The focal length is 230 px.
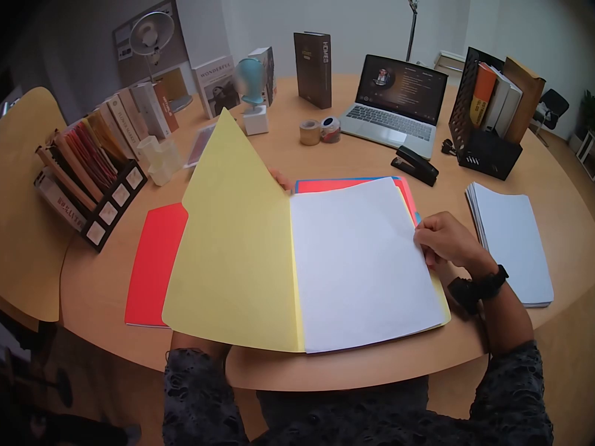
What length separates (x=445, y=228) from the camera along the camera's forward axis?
0.290 meters

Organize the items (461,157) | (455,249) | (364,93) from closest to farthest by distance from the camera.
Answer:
1. (455,249)
2. (461,157)
3. (364,93)

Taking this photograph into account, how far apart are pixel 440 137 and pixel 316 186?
487 millimetres

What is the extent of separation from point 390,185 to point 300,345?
1.099ft

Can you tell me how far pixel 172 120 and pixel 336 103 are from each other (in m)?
0.637

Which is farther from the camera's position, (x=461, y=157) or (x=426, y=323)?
(x=461, y=157)

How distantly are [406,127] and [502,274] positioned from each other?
54.4 cm

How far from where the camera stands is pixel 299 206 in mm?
435

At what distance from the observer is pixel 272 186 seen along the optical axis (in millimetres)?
399

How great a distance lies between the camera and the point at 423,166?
46.1cm

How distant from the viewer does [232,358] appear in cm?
29.5

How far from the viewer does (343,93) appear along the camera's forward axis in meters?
0.717

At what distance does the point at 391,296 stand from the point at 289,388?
21.8cm

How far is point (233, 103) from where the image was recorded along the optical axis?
798 millimetres

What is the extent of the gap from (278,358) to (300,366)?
3.7 cm

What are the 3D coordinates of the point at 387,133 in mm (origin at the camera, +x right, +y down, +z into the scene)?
(599, -608, 1369)

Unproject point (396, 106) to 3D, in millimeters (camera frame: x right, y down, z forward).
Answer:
(335, -409, 665)

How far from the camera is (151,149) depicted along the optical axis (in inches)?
20.31

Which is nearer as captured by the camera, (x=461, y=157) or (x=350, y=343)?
(x=350, y=343)

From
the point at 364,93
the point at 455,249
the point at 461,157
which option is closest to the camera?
the point at 455,249

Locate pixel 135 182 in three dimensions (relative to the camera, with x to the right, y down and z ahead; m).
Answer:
(-0.493, -0.122, 0.558)

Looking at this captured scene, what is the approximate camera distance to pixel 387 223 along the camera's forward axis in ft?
1.259

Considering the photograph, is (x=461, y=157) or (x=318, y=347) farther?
(x=461, y=157)
